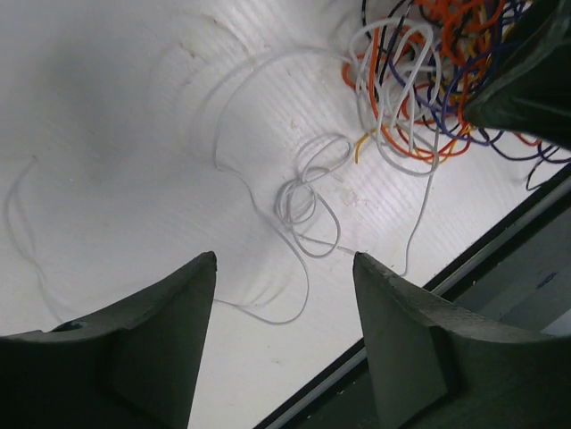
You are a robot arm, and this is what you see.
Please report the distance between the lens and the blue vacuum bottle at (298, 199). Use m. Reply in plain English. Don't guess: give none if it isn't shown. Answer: none
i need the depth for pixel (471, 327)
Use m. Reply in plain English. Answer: Its depth is about 0.071 m.
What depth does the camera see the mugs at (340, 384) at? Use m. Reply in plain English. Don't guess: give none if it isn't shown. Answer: none
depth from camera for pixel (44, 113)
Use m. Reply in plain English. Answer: Depth: 0.152 m.
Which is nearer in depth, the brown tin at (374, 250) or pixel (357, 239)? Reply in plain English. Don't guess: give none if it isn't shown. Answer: none
